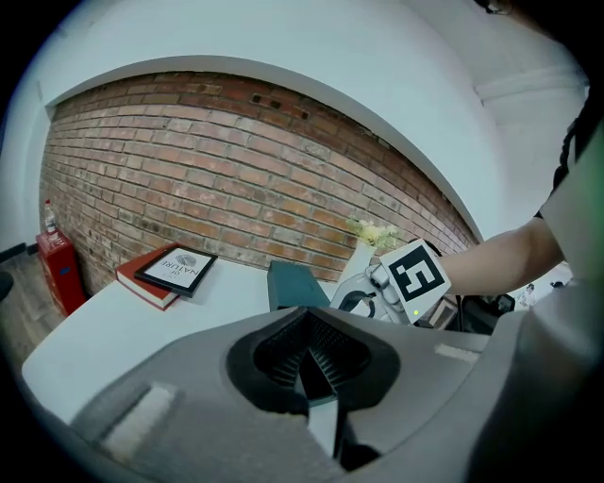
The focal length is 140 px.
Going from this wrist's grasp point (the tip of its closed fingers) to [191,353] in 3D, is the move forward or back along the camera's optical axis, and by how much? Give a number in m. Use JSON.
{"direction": "back", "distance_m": 0.067}

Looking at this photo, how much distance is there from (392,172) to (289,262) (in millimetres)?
633

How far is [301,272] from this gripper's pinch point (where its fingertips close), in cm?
39.2

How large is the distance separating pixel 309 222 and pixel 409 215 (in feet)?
1.831

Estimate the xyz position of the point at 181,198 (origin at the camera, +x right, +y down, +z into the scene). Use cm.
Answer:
(-45.5, -15.0, 42.9)

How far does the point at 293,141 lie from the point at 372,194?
0.397 meters

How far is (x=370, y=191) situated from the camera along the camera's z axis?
22.79 inches

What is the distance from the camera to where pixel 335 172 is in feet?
1.729

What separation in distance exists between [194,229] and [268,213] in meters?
0.295

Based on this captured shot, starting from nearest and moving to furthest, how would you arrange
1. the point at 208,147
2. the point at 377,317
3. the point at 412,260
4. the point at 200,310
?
1. the point at 412,260
2. the point at 377,317
3. the point at 200,310
4. the point at 208,147

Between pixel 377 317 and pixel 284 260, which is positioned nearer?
pixel 377 317

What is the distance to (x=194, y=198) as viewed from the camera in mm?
442

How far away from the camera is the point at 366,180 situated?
563mm

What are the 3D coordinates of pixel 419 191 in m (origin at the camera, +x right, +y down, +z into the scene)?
(0.640, -0.258, 0.639)

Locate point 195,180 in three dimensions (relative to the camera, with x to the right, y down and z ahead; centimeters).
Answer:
(-39.1, -21.1, 42.7)

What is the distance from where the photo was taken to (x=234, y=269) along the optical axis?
19.23 inches

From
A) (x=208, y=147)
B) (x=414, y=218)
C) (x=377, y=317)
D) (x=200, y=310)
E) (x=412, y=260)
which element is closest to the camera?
(x=412, y=260)

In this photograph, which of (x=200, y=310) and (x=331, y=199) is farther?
(x=331, y=199)

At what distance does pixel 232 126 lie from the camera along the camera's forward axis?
406mm

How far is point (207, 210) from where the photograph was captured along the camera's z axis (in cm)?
46.4

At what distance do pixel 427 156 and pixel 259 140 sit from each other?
0.680 m

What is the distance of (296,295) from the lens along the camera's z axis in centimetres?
35.2

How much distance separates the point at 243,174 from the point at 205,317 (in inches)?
17.77

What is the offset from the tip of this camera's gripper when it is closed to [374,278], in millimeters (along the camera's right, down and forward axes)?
(88, 1, 68)

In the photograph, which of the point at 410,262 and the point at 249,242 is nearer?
the point at 410,262

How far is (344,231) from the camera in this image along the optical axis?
60.0cm

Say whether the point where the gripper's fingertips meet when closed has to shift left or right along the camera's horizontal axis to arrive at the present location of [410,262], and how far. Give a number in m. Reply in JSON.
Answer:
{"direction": "right", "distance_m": 0.120}
